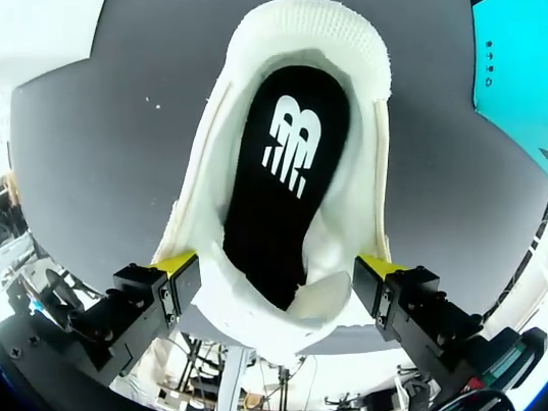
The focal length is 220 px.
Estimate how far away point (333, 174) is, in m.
0.126
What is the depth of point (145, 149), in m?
0.173
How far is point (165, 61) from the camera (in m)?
0.146
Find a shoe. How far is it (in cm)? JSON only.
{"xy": [304, 195], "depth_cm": 13.3}
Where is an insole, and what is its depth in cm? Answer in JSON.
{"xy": [295, 132], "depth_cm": 12.2}
